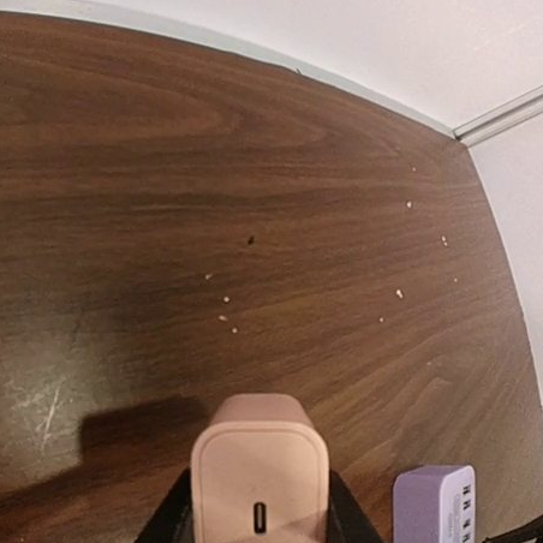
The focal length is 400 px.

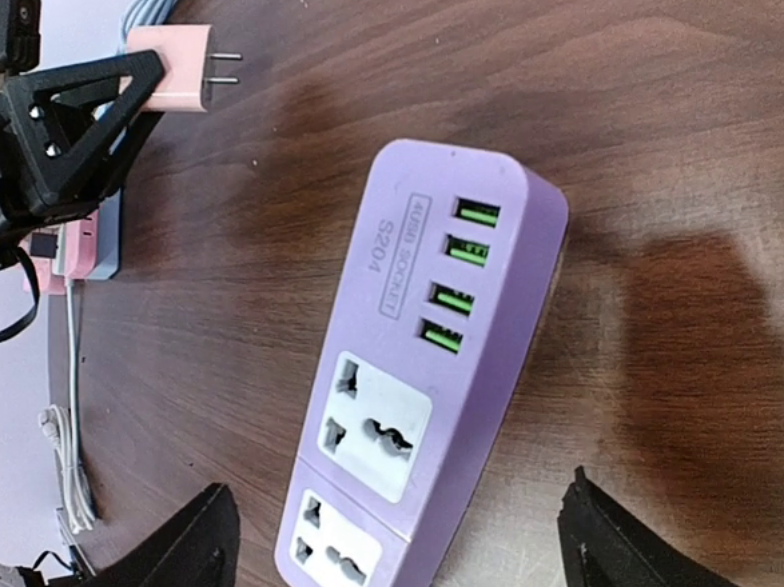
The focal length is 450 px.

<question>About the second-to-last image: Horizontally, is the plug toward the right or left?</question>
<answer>right</answer>
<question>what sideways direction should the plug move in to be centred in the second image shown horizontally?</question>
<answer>right</answer>
